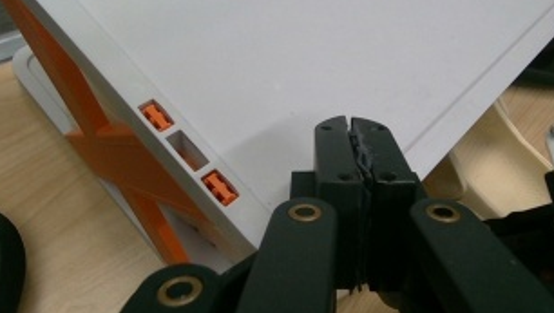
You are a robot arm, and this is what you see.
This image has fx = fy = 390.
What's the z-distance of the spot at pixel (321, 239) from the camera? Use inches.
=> Approximately 2.5 in
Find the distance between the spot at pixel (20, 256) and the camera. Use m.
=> Approximately 0.227 m
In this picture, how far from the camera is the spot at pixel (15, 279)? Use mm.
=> Approximately 220 mm
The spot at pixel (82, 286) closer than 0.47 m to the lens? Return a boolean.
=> True
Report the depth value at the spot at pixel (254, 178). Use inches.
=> Approximately 4.2 in
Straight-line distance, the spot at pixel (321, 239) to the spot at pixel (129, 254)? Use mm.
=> Approximately 219 mm
